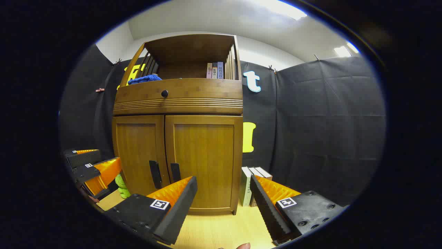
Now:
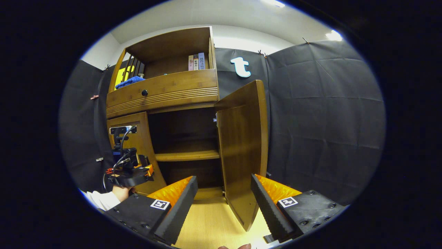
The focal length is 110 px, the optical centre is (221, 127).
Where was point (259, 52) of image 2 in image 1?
[269, 67]
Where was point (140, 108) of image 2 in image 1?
[156, 110]
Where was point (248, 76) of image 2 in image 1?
[258, 91]
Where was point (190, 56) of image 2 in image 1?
[209, 64]
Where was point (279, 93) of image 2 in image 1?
[286, 110]
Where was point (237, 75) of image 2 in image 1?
[248, 89]
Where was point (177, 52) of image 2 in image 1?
[194, 58]
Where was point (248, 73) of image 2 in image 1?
[259, 88]
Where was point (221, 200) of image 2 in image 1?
[228, 212]
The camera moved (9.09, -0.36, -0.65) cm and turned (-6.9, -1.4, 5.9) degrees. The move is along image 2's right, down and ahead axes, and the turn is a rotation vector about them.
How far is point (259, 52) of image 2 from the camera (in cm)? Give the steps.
In image 1: (269, 67)
Lens distortion: too large to triangulate
Depth by eye ≈ 109.4 cm
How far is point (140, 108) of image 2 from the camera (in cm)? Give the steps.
In image 1: (156, 110)
Lens distortion: too large to triangulate
Depth by eye ≈ 35.4 cm
